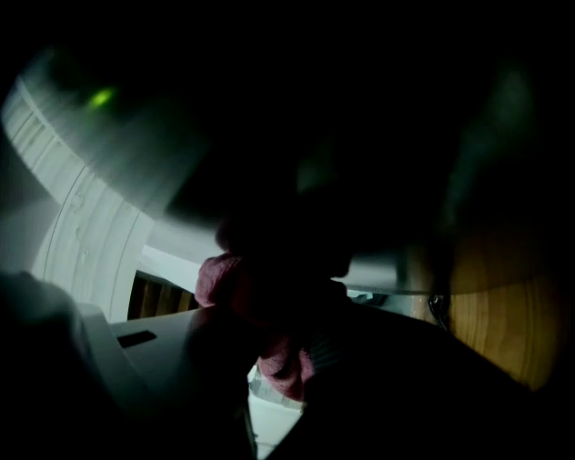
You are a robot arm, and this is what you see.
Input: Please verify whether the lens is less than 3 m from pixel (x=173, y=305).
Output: yes
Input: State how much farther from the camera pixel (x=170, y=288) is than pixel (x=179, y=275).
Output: 0.38 m
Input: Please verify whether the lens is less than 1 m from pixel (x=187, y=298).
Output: no
